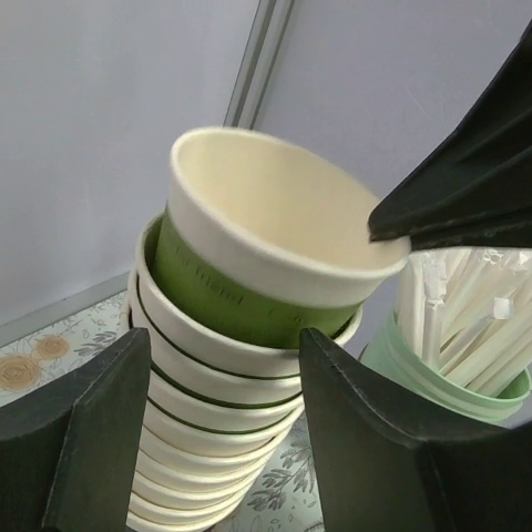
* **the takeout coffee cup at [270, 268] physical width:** 7 cm.
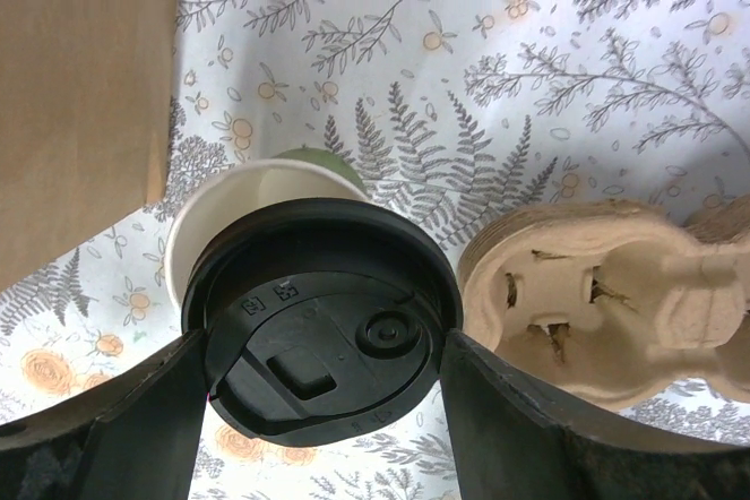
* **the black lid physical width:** 7 cm.
